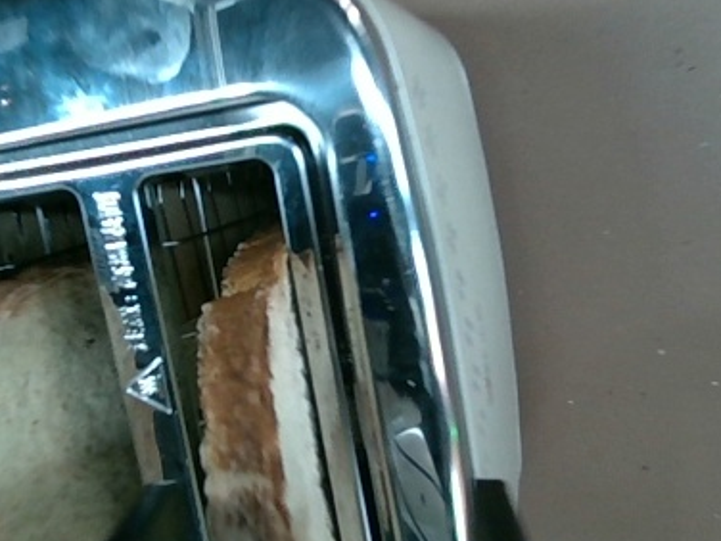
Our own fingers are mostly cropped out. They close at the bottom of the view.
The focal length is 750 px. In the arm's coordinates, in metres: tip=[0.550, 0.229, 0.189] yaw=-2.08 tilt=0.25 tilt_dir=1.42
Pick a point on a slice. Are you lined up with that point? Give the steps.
Slice: pixel (271, 522)
Spot straight below the gripper: (325, 515)
Offset right in the picture ≈ -0.004 m
Offset up in the picture ≈ 0.011 m
Picture right, in the arm's axes = (cos(yaw), sin(yaw)) = (cos(-2.08), sin(-2.08)) = (-0.487, -0.873)
Picture up, in the arm's axes = (-sin(yaw), cos(yaw)) = (0.873, -0.487)
Move = offset right × picture right + offset up × picture up = -0.004 × (-0.487, -0.873) + 0.011 × (0.873, -0.487) = (0.012, -0.002) m
Target = tip + move = (0.550, 0.229) + (0.012, -0.002) = (0.562, 0.227) m
Distance to move = √(0.012² + (-0.002)²) = 0.012 m
Lined up (within 0.02 m)? 0.012 < 0.02, so yes
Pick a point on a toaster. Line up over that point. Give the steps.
Toaster: pixel (129, 106)
Spot straight below the gripper: (325, 515)
Offset right in the picture ≈ -0.048 m
Offset up in the picture ≈ 0.090 m
Picture right, in the arm's axes = (cos(yaw), sin(yaw)) = (cos(-2.08), sin(-2.08)) = (-0.487, -0.873)
Picture up, in the arm's axes = (-sin(yaw), cos(yaw)) = (0.873, -0.487)
Move = offset right × picture right + offset up × picture up = -0.048 × (-0.487, -0.873) + 0.090 × (0.873, -0.487) = (0.102, -0.002) m
Target = tip + move = (0.550, 0.229) + (0.102, -0.002) = (0.652, 0.227) m
Distance to move = √(0.102² + (-0.002)²) = 0.102 m
Lined up already (within 0.02 m)? 0.102 ≥ 0.02, so no
